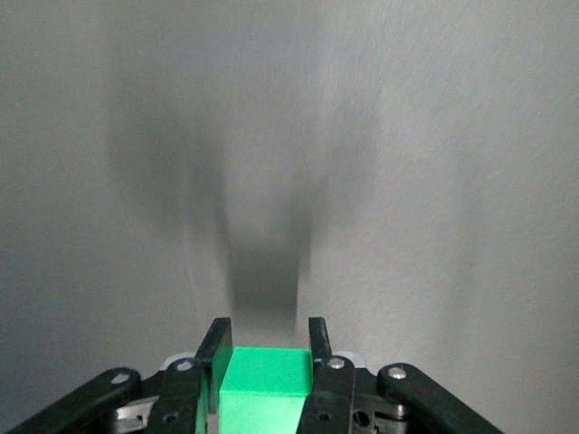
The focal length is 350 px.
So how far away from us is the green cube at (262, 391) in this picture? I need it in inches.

approx. 4.7 inches

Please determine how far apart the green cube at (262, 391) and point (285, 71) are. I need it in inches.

approx. 5.9 inches

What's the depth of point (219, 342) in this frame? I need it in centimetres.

approx. 13.8 centimetres

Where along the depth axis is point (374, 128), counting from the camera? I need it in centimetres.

approx. 18.3 centimetres

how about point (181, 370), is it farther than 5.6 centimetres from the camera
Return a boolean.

true

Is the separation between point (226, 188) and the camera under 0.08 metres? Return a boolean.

false

